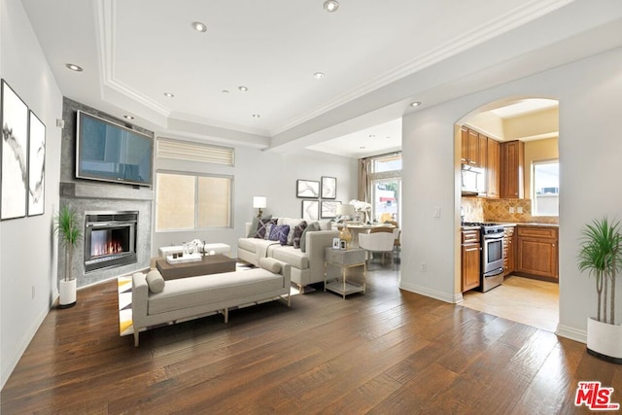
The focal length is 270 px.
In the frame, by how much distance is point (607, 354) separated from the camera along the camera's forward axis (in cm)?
222

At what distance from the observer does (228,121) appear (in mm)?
5883

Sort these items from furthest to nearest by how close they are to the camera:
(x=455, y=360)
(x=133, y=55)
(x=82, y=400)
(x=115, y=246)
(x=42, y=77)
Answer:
(x=115, y=246) > (x=133, y=55) > (x=42, y=77) > (x=455, y=360) > (x=82, y=400)

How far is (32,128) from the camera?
2.39 metres

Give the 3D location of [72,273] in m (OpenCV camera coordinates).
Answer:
(-3.37, 0.93, 3.87)

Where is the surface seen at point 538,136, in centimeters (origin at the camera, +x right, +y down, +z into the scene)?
(415, -129, 499)

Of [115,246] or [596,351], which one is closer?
[596,351]

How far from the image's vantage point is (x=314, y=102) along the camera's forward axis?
4.73 meters

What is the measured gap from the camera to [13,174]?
77.2 inches

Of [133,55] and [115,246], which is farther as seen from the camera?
[115,246]

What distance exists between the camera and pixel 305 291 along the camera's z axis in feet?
13.2

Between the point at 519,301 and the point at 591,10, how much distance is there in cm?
324

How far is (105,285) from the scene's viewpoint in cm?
425

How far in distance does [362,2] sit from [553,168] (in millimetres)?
5059

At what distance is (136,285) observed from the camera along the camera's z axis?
245cm

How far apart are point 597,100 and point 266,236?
489cm

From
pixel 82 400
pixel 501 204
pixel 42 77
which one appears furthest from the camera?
pixel 501 204

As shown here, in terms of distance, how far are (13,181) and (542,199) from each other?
7340 millimetres

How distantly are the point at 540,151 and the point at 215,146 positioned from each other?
21.7 ft

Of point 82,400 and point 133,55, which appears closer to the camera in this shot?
point 82,400

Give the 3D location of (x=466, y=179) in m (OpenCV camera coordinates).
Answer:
(2.49, -0.45, 4.38)

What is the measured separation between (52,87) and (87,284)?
2770 mm

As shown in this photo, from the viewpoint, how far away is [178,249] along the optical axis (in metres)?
4.85
